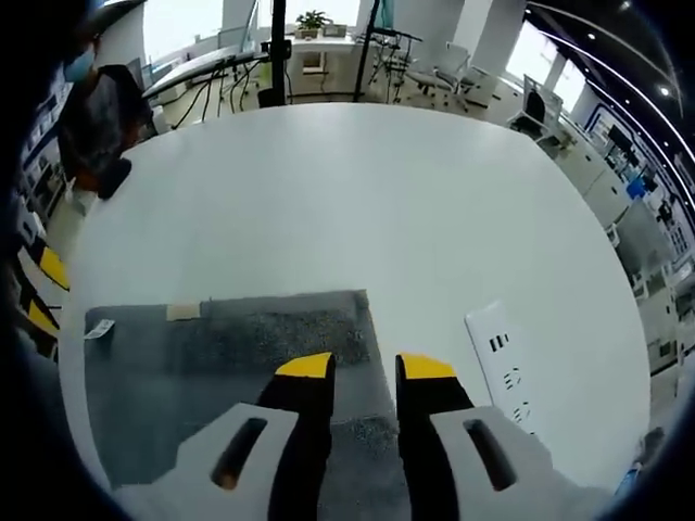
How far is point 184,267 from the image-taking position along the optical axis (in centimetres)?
17.8

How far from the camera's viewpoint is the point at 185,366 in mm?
131

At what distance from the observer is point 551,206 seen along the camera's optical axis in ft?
1.073

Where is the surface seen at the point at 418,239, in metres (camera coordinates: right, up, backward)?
(0.063, 0.013, -0.232)

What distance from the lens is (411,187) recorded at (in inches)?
10.87

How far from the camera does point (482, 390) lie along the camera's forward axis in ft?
0.502

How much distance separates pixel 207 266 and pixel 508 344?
0.302 metres

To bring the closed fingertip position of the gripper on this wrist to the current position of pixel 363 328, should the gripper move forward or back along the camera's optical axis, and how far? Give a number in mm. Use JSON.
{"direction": "forward", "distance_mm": 47}

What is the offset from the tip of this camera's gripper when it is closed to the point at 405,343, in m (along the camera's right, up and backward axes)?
(0.027, -0.019, -0.045)

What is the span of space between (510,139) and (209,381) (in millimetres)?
759

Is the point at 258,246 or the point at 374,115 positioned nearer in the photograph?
the point at 258,246

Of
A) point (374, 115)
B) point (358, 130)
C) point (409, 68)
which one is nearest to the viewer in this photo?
point (358, 130)

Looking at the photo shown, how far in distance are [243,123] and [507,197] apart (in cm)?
47.4

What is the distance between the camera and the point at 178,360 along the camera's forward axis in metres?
0.132

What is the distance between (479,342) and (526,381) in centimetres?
7.8

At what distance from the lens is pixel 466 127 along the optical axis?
0.435 m

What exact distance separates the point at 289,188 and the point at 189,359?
0.678 feet

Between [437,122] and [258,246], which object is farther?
[437,122]

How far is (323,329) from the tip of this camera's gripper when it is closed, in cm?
5.7

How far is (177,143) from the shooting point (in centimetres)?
29.6

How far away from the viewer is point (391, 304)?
19.0cm

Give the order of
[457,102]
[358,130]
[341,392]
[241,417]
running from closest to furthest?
[241,417], [341,392], [358,130], [457,102]

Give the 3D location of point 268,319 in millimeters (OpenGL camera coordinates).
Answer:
(-71, -54, -168)

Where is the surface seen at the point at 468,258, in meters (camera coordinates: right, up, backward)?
(0.119, -0.007, -0.227)

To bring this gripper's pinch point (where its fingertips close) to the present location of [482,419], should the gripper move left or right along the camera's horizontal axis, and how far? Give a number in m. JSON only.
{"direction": "right", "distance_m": 0.027}

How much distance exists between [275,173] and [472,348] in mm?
290

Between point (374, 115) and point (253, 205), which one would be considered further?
point (374, 115)
